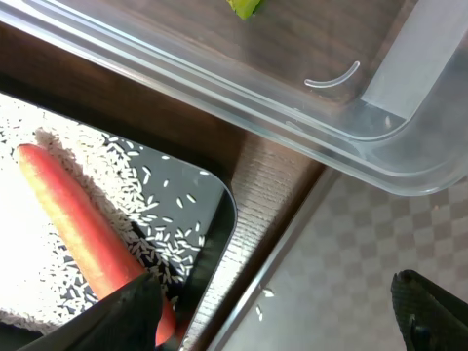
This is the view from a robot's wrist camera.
required lateral move for the carrot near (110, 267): left
remaining stroke from fingertips to the carrot: 2.7 inches
